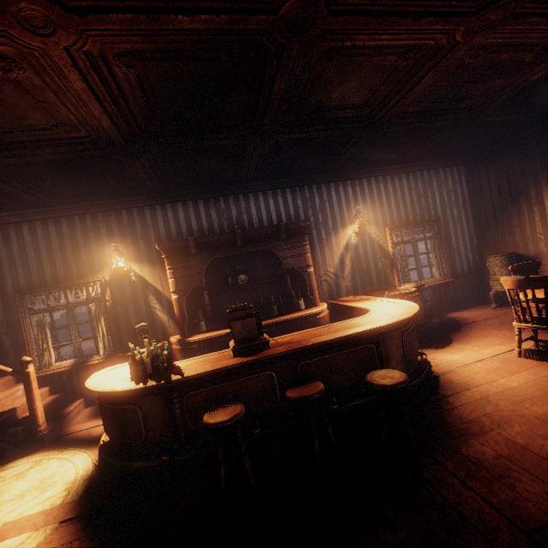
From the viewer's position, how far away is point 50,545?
7.72 feet

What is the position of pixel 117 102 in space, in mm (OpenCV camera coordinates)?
(-1607, -1766, 2818)

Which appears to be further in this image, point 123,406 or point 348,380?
point 348,380

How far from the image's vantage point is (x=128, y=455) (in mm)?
3184

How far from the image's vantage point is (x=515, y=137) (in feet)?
20.0

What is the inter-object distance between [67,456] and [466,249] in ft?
30.5

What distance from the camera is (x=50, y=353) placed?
5273 mm

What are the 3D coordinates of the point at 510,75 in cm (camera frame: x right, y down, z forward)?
(324, -271, 374)

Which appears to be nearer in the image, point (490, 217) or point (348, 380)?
point (348, 380)

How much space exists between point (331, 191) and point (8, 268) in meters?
6.86

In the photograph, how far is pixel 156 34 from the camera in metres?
2.16

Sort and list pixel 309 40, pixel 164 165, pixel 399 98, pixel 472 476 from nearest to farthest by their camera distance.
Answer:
pixel 472 476 → pixel 309 40 → pixel 399 98 → pixel 164 165

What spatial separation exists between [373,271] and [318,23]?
5338mm

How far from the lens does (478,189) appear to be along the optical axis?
7.17 meters

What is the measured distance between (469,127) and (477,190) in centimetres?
254

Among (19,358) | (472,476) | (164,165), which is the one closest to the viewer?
(472,476)

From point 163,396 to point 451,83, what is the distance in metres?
5.36

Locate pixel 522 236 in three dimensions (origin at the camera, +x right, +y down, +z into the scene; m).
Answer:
(5.78, -0.87, 6.37)

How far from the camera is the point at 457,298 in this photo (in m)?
7.24

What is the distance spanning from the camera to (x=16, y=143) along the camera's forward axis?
10.4 feet

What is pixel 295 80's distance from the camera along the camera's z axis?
300 centimetres

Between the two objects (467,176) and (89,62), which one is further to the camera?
(467,176)

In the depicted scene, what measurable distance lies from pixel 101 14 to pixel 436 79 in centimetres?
369
